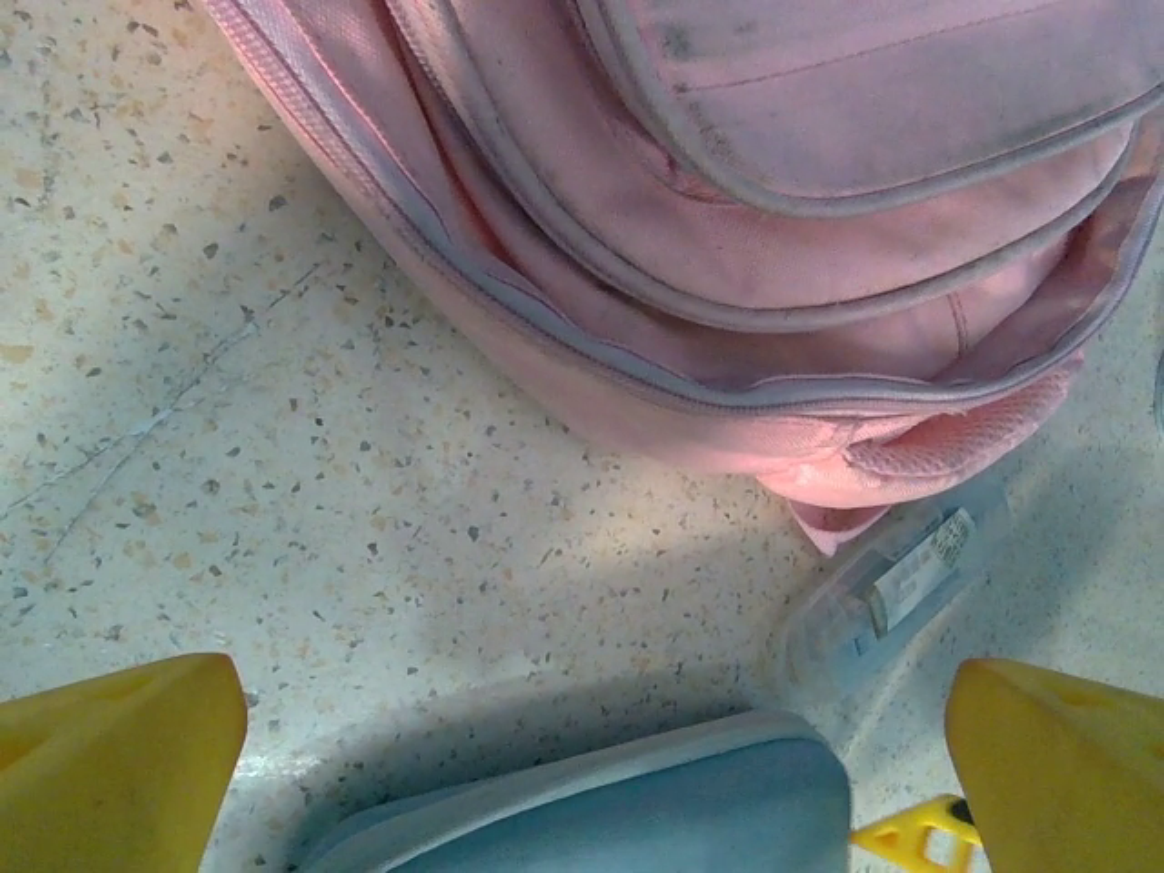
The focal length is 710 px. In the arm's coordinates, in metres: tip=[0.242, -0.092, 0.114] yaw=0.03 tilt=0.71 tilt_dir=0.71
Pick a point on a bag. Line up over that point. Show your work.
Bag: pixel (813, 246)
Where the gripper would land: (365, 551)
Gap right in the picture ≈ 0.089 m
Gap up in the picture ≈ 0.075 m
Picture right, in the arm's axes = (cos(yaw), sin(yaw)) = (cos(0.03), sin(0.03)) = (1.000, 0.030)
Picture up, in the arm's axes = (-sin(yaw), cos(yaw)) = (-0.030, 1.000)
Move = gap right * picture right + gap up * picture up = 0.089 * (1.000, 0.030) + 0.075 * (-0.030, 1.000) = (0.087, 0.078) m
Goal = tip + move = (0.242, -0.092) + (0.087, 0.078) = (0.329, -0.014) m
Length of the move = sqrt(0.087^2 + 0.078^2) = 0.117 m
Lined up already (within 0.02 m)? 0.117 >= 0.02, so no
